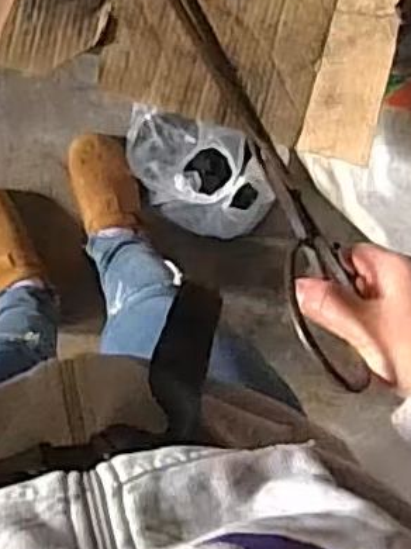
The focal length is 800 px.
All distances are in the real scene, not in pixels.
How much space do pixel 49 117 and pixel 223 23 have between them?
1.528 feet

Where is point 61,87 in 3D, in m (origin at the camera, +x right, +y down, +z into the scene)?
(-0.233, -0.301, 1.260)

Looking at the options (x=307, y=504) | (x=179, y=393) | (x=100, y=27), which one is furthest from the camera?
(x=100, y=27)

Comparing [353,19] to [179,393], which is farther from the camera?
[353,19]

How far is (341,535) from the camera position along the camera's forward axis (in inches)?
11.03

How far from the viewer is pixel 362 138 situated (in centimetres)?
87.0

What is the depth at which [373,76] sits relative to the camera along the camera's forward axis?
2.807ft

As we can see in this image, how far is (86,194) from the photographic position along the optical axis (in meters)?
1.248

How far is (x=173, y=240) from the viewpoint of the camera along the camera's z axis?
1282 millimetres

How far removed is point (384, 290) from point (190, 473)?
0.168 metres

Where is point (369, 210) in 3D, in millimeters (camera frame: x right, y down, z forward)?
(225, -89, 1101)

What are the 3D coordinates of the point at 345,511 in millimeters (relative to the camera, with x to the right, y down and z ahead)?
(51, 86, 307)

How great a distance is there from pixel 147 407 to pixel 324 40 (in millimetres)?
595

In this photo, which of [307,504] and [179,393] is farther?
[179,393]

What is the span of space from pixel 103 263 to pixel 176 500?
881 millimetres

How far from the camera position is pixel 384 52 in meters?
0.844

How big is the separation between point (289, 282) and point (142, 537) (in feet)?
0.575

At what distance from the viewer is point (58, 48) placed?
2.861 ft

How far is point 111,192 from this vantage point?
1.247m

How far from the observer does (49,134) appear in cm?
128.4

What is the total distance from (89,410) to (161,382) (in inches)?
1.66

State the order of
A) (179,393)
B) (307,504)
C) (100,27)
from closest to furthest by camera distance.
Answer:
(307,504) < (179,393) < (100,27)
